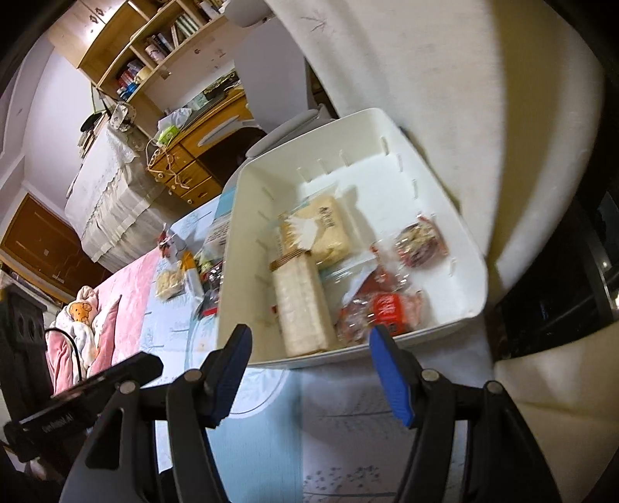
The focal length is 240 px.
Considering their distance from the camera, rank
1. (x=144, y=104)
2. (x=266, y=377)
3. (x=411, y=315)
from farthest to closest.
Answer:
1. (x=144, y=104)
2. (x=266, y=377)
3. (x=411, y=315)

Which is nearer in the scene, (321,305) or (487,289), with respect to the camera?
(487,289)

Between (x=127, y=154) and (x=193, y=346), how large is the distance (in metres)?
1.54

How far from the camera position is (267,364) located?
0.612ft

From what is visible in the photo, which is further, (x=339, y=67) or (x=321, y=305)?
(x=339, y=67)

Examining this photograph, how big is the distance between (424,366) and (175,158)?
4.932 ft

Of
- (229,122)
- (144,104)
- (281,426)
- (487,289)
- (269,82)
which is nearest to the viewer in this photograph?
(487,289)

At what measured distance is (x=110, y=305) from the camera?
90.5cm

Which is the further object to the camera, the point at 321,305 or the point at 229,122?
the point at 229,122

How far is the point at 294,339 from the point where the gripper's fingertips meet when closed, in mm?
118

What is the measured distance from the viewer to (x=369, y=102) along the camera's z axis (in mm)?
367

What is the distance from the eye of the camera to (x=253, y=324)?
267 mm

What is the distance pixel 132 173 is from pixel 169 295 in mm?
1341

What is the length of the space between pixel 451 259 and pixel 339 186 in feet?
0.70

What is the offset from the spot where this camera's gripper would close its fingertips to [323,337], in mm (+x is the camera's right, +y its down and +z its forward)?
(12, 32, 96)

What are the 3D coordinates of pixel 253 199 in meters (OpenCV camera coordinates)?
(-0.091, -0.106, 0.357)

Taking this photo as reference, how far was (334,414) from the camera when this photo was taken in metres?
0.22

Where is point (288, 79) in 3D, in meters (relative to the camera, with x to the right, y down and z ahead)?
(-0.070, -0.602, 0.583)

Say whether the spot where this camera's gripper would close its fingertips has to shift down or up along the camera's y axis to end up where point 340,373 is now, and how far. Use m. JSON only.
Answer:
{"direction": "down", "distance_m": 0.078}

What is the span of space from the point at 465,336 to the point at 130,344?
103.7 centimetres

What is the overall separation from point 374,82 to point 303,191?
245mm

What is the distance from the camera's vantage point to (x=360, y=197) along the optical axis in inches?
13.09

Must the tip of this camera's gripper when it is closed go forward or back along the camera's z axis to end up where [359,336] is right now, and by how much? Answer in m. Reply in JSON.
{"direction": "forward", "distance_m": 0.092}

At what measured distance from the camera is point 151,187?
4.246ft

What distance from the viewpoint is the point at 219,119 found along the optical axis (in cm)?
96.8

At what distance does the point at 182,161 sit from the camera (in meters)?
1.17

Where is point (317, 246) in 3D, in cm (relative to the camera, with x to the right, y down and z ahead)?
(0.9, -2.5, 28.4)
